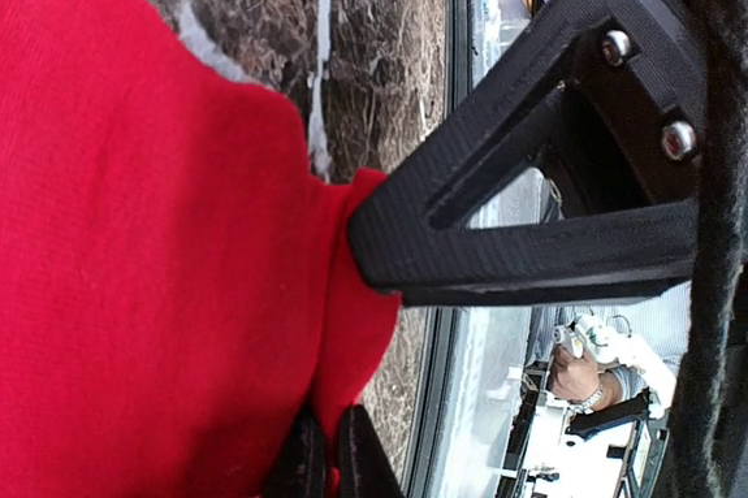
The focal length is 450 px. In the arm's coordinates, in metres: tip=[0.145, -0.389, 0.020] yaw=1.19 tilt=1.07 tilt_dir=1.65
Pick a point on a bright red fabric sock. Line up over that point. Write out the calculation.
Bright red fabric sock: pixel (139, 289)
Spot straight below the gripper: (322, 418)
Offset right in the image ≈ -0.044 m
Offset up in the image ≈ 0.040 m
Image right, in the arm's axes = (cos(yaw), sin(yaw)) = (cos(1.19), sin(1.19)) = (0.372, 0.928)
Image up, in the arm's axes = (-sin(yaw), cos(yaw)) = (-0.928, 0.372)
Move = offset right * image right + offset up * image up = -0.044 * (0.372, 0.928) + 0.040 * (-0.928, 0.372) = (-0.053, -0.026) m
Goal = tip + move = (0.145, -0.389) + (-0.053, -0.026) = (0.092, -0.415) m
Length of the move = sqrt((-0.053)^2 + (-0.026)^2) = 0.059 m
Lined up before the move (within 0.02 m)? 0.059 >= 0.02, so no
